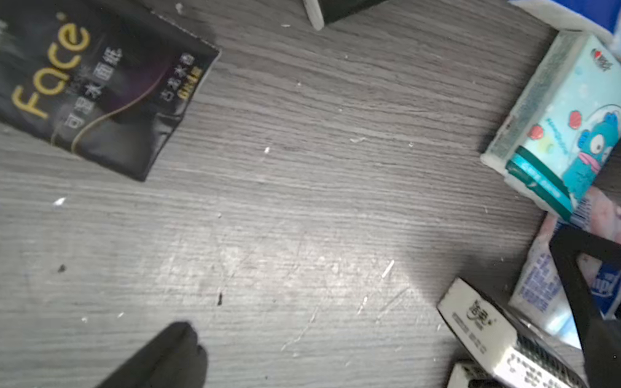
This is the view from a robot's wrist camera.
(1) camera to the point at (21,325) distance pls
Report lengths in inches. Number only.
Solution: 7
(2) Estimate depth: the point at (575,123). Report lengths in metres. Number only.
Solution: 0.17
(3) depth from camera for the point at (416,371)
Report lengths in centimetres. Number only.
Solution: 22
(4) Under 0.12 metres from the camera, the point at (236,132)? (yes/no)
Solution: no
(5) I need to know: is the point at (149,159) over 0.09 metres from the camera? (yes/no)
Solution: yes
